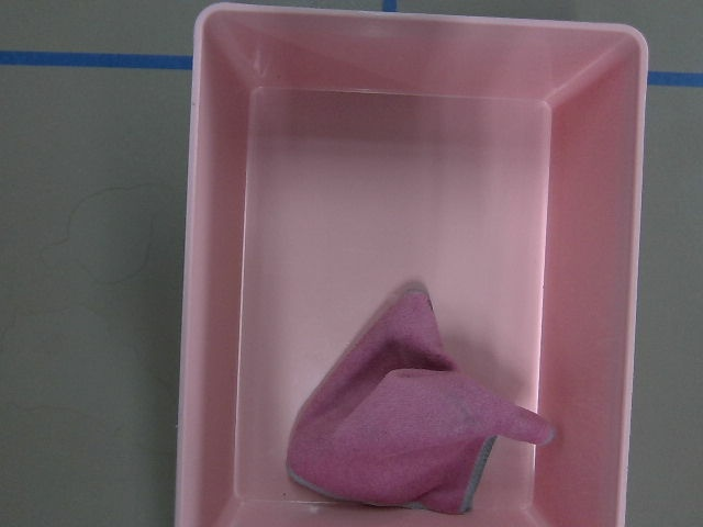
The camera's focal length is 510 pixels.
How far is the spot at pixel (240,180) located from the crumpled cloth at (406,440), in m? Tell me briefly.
Looks like 0.208 m.
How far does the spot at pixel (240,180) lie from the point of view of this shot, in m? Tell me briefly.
Roughly 0.357 m from the viewpoint.
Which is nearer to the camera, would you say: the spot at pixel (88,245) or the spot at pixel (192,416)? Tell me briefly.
The spot at pixel (192,416), it seems.
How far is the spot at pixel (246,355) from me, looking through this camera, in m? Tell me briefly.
Around 0.373 m.
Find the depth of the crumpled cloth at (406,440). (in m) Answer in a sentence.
I'd say 0.322 m.
